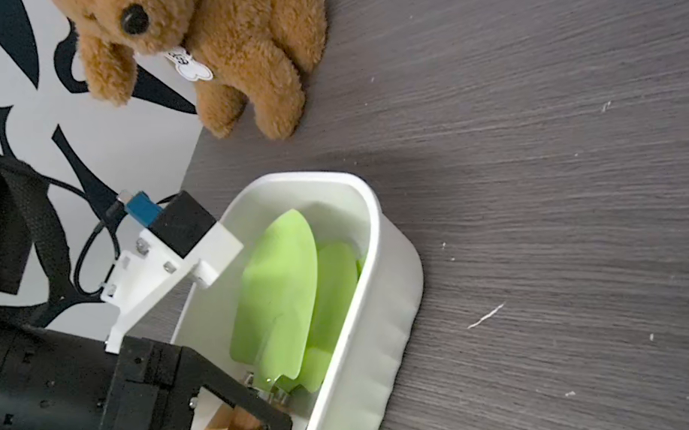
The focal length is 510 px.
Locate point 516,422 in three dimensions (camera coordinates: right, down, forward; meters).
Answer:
(0.085, 0.095, 0.230)

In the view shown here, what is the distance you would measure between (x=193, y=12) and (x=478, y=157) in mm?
274

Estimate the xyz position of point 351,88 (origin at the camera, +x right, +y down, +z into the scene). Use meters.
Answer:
(0.008, -0.096, 0.457)

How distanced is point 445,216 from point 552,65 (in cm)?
10.4

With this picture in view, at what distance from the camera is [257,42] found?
1.583 feet

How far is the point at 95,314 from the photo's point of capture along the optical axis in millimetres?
604

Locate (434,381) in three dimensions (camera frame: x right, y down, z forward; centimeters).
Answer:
(5.1, 8.8, 27.2)

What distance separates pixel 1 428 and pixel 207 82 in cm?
37.7

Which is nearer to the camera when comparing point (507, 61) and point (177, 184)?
point (507, 61)

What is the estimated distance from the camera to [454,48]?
1.261 ft

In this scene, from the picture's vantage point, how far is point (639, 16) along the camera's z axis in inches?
11.26

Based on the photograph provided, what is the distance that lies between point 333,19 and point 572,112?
0.300m

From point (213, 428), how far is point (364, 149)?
0.725ft

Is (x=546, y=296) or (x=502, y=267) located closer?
(x=546, y=296)

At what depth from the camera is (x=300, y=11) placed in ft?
1.650

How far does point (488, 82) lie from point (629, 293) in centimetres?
17.1

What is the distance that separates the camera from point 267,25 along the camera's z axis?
495 mm

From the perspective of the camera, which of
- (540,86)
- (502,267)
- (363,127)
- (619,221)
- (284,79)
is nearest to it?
(619,221)

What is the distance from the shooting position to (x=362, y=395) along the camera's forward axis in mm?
257

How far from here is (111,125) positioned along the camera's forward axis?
637mm

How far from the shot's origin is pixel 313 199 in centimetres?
34.0

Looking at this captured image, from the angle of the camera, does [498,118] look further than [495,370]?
Yes

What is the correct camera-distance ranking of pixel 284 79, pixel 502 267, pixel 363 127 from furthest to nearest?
pixel 284 79, pixel 363 127, pixel 502 267
